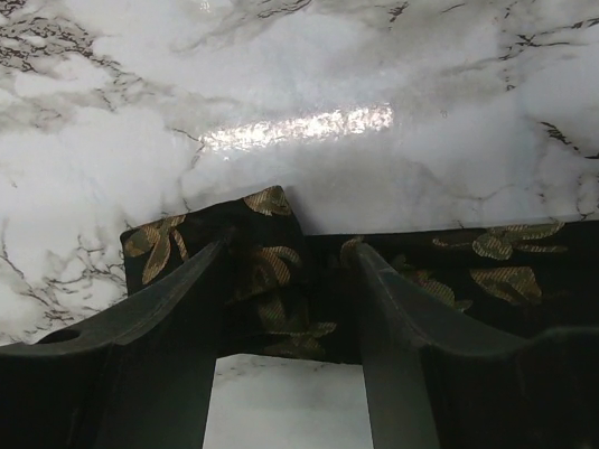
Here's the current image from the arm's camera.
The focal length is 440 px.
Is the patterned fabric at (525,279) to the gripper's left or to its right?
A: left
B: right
B

